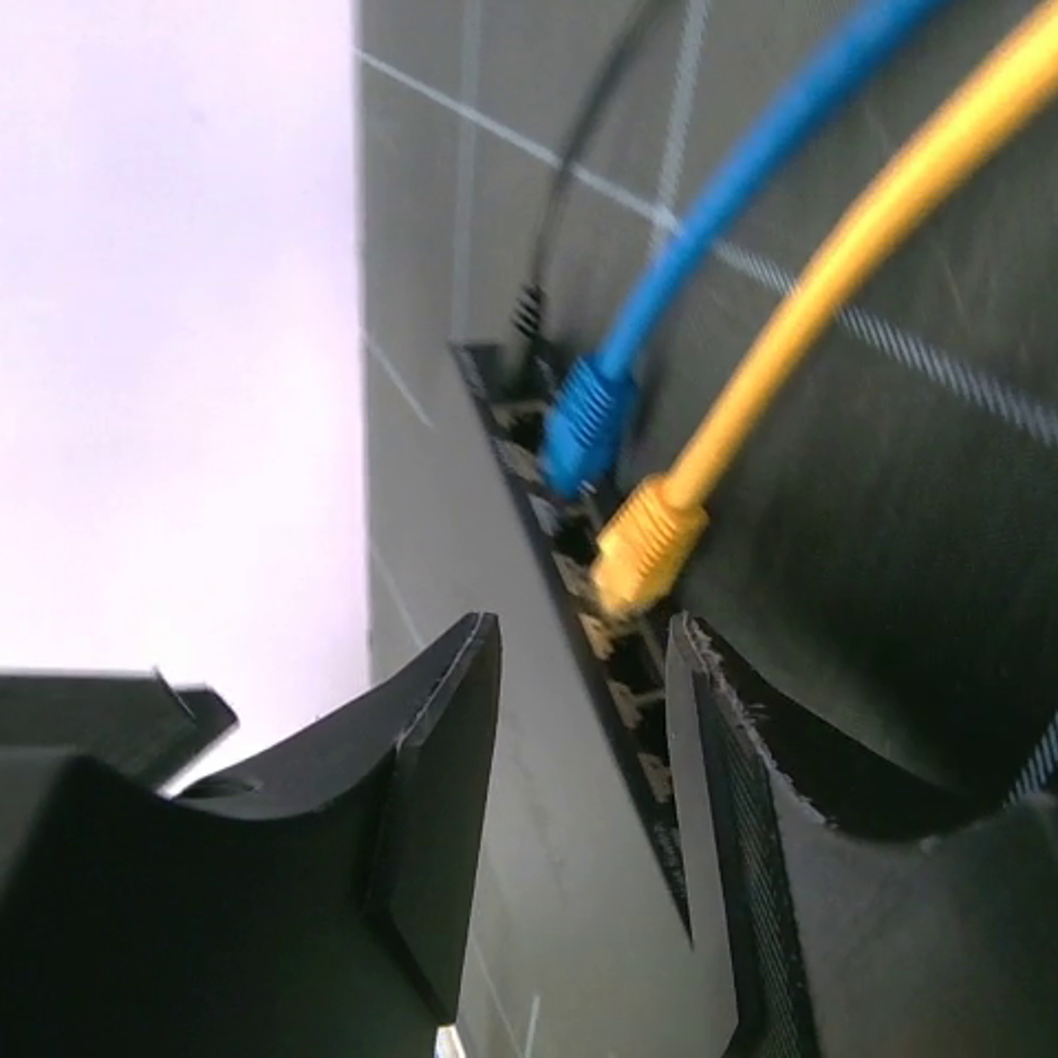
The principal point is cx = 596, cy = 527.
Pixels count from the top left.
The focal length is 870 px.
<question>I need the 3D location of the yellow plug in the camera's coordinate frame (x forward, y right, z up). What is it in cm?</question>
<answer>(15.2, 0.9, -0.2)</answer>
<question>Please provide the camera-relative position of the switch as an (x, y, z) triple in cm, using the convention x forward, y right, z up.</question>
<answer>(16.4, 0.2, -2.5)</answer>
